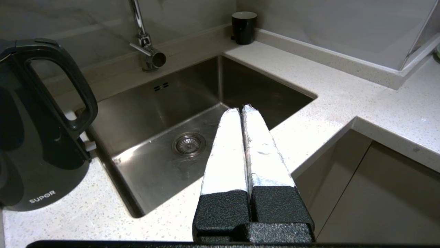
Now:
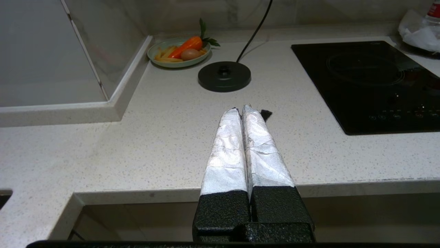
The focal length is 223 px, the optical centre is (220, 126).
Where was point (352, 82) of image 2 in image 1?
out of view
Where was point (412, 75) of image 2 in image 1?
out of view
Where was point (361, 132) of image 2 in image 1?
out of view
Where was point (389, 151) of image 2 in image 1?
out of view
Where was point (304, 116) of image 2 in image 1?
out of view
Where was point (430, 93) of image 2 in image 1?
out of view
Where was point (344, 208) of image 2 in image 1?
out of view
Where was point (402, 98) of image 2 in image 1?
out of view
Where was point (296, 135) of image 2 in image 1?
out of view
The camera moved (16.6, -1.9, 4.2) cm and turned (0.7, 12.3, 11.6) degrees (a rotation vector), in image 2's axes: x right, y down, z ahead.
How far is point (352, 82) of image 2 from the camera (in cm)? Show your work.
Match in image 1: out of view, so can't triangulate
Estimated depth ≈ 54.9 cm
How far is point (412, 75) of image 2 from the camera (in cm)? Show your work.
Match in image 1: out of view, so can't triangulate
Estimated depth ≈ 56.3 cm
